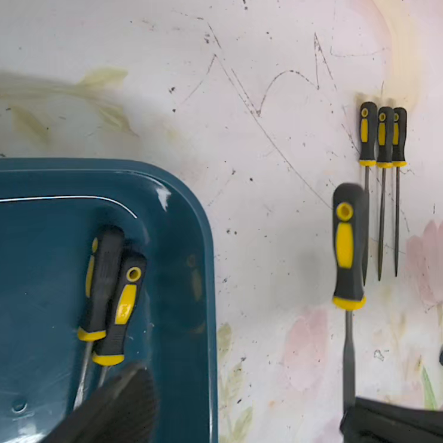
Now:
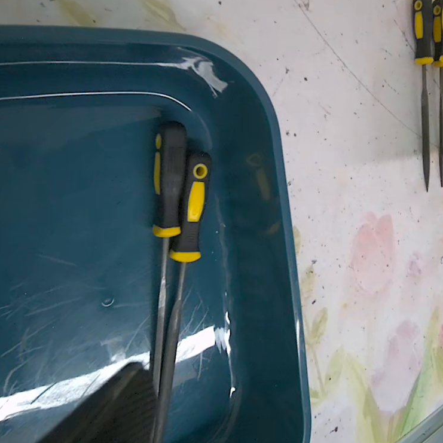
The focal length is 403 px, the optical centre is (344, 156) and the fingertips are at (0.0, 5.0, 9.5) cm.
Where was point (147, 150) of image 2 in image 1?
[82, 252]
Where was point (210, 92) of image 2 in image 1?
[152, 196]
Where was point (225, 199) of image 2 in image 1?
[156, 299]
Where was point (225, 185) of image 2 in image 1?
[157, 285]
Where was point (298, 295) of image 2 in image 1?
[216, 397]
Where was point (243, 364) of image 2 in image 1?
out of view
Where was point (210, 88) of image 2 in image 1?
[153, 193]
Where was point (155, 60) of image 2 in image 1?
[98, 174]
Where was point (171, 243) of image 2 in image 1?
[94, 346]
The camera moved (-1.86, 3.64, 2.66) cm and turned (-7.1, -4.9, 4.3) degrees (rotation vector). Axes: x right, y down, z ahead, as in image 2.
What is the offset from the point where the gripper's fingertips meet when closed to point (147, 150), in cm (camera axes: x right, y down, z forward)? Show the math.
Match in image 1: (82, 252)
Lens distortion: small, but non-square pixels can throw off triangulation
Depth by eye ~ 23.5 cm
Right of the camera = (x - centre x) * depth / focal length = (147 - 344) * 23.5 / 403 = -11.5 cm
Down from the camera = (y - centre y) * depth / focal length = (150 - 156) * 23.5 / 403 = -0.3 cm
From the fingertips = (right, down, depth) - fingertips = (-11.5, -0.3, 23.5) - (0.0, 5.0, 9.5) = (-11.5, -5.3, 14.0) cm
Would the fingertips close on that exact spot? no
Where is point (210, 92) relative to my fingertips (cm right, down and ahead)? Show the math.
Match in image 1: (152, 196)
Lens distortion: small, but non-square pixels can throw off triangulation
Depth by eye ~ 24.0 cm
Right of the camera ~ -8.0 cm
Down from the camera ~ -3.6 cm
From the fingertips = (right, down, depth) - fingertips = (-8.0, -3.6, 24.0) - (0.0, 5.0, 9.5) = (-8.0, -8.6, 14.5) cm
Would the fingertips close on that exact spot? no
